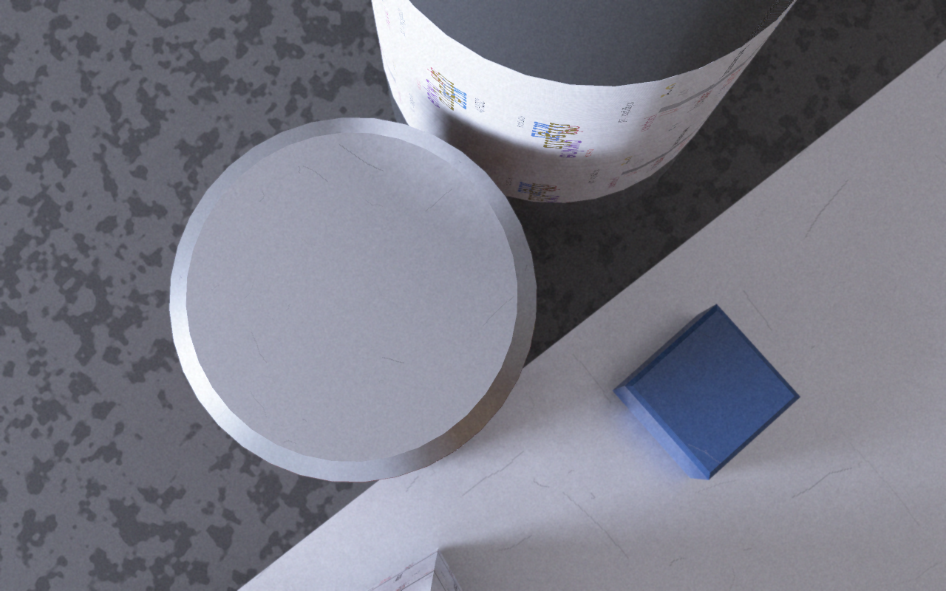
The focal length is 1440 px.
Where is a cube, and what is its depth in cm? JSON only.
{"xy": [706, 394], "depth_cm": 36.3}
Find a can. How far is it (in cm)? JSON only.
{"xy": [352, 299], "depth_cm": 28.6}
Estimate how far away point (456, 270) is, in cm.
28.7
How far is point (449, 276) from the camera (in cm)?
28.7
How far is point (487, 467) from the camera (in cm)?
39.2
